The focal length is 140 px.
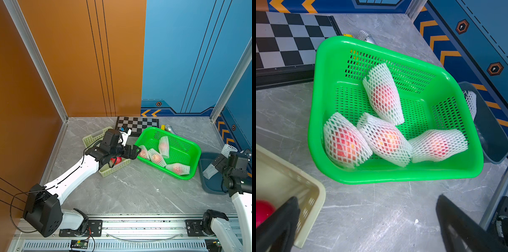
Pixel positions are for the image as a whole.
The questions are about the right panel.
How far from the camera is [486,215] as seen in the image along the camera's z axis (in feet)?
1.38

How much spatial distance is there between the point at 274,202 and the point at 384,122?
0.746 ft

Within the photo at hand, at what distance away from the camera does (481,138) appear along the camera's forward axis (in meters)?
0.54

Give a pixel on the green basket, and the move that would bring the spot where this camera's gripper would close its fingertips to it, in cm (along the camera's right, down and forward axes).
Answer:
(389, 175), offset (1.9, 2.1, 12.1)

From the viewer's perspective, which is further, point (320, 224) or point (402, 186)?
point (402, 186)

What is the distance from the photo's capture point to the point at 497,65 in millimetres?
551

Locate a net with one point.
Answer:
(384,96)

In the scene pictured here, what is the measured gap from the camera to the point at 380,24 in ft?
1.72

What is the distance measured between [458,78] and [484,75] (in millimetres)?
94

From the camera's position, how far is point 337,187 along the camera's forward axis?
265mm

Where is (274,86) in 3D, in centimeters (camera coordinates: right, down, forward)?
(-22.4, -7.6, 27.1)

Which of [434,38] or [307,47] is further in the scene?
[434,38]

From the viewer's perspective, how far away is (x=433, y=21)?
0.64 metres

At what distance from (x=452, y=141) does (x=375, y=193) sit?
0.21 m

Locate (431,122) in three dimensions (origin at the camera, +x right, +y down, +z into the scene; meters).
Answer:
(0.146, -0.010, 0.445)

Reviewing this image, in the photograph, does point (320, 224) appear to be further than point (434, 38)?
No

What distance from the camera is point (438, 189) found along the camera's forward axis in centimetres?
37.6

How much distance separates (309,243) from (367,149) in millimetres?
167

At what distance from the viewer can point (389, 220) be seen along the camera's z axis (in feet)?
0.96
